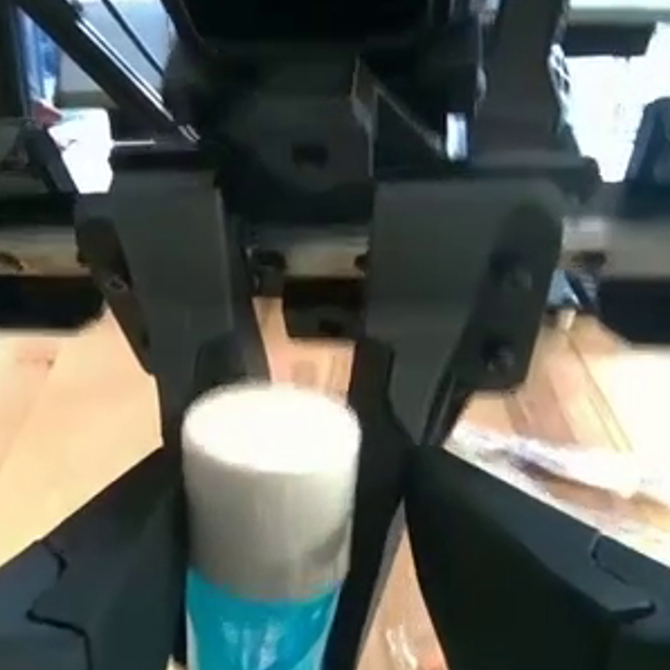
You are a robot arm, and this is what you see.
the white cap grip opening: 21 mm
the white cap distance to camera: 90 mm
